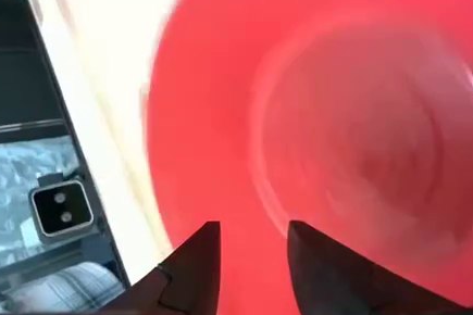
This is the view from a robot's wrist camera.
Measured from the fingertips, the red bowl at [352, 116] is 5cm away.
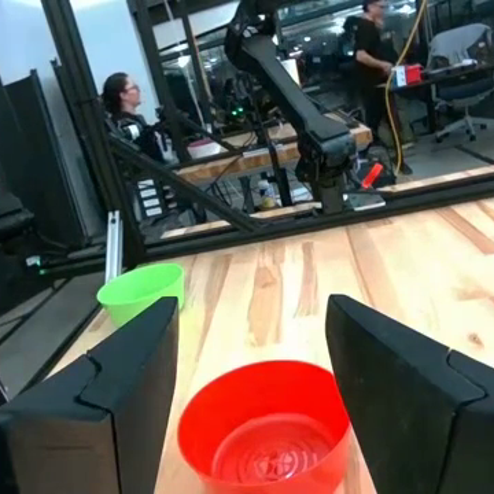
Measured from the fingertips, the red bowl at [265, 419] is 28cm away.
